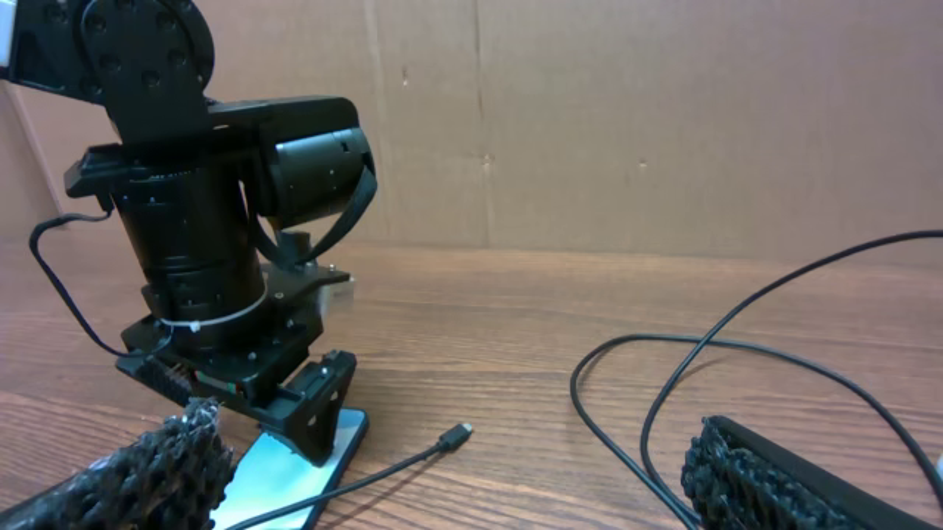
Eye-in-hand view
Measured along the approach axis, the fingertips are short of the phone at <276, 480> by 151 mm.
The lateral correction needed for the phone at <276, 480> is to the left.
